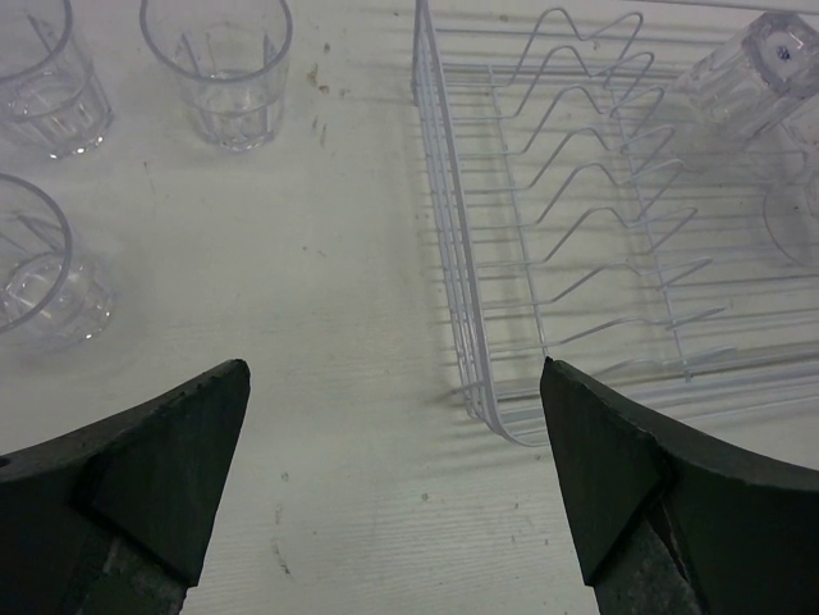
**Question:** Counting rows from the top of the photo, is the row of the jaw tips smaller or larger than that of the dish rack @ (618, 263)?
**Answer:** Larger

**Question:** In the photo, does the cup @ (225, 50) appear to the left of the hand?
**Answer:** Yes

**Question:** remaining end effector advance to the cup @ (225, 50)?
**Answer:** Roughly 301 millimetres

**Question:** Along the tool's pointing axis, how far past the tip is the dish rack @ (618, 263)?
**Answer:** Roughly 213 millimetres

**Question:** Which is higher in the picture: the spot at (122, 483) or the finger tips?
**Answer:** The finger tips

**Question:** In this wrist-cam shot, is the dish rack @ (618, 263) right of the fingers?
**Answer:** Yes

